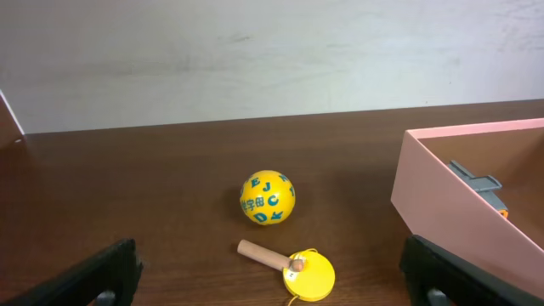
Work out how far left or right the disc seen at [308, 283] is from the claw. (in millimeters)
right 34 millimeters
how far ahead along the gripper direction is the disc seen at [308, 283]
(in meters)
0.106 meters
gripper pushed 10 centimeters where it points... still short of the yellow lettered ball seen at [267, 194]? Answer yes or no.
yes
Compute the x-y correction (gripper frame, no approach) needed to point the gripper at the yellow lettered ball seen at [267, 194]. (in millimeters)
left 7 millimeters; down 111 millimeters
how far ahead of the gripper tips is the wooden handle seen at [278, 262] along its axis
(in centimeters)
12.8 centimeters
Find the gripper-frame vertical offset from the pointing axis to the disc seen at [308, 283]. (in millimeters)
down 149 millimeters
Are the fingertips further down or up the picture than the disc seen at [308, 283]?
up
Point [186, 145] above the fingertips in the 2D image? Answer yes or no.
yes
